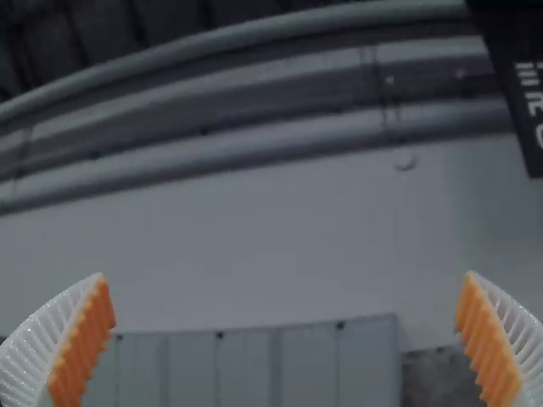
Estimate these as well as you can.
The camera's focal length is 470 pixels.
Query: Measure how far the spot at <35, 199> and the spot at <270, 219> are from each other. (in feet)
Result: About 5.2 feet
Query: Distance of the spot at <358, 175> relative to the spot at <282, 48>, in feet?
Result: About 2.7 feet
Query: The spot at <35, 199> — depth, in feet?
Result: About 8.8 feet
Query: Depth of the spot at <270, 219> from the viewer, in feet?
Result: About 7.4 feet
Query: Depth of the spot at <282, 48> from the viewer, in feet?
Result: About 7.9 feet
Query: I'd like the distance from the camera to the spot at <358, 175>. (in feet)
Result: About 7.3 feet
